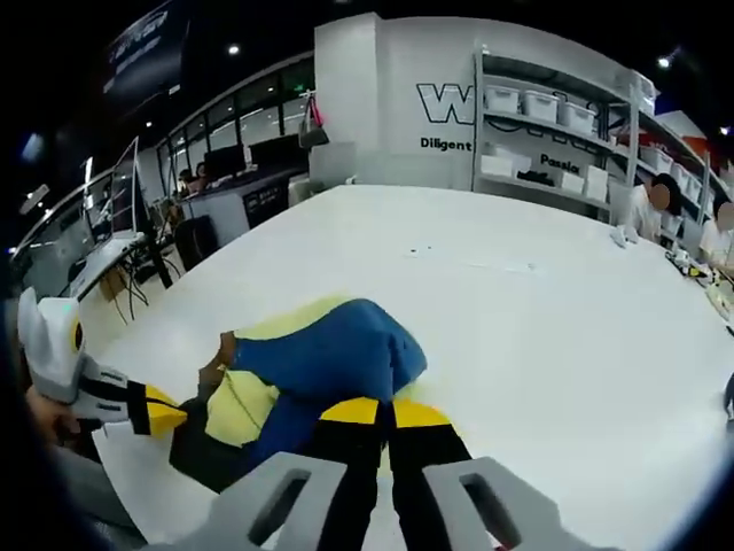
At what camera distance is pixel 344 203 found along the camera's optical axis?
629 mm

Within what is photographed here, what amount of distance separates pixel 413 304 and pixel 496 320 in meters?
0.091

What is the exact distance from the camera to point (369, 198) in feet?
2.107

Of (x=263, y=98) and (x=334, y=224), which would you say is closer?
(x=334, y=224)

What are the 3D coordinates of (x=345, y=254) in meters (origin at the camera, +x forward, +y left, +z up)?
(0.379, 0.055, 0.052)

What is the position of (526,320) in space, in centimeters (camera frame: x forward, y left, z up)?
(22.0, -15.4, -3.5)

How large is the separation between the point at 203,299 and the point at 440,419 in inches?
15.72

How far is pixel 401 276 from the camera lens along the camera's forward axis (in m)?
0.311

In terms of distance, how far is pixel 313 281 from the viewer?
32.4cm

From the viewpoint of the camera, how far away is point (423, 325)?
23.5 cm

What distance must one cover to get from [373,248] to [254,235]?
13.41 inches

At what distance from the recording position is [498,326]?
0.220 m

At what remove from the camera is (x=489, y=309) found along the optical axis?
0.242 m

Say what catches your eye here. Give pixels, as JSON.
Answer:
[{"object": "garment", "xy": [328, 351]}]

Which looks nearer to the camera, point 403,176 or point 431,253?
point 431,253

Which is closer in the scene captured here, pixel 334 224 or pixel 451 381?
pixel 451 381

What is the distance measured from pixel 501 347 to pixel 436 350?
63mm

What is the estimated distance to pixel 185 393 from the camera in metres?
0.179
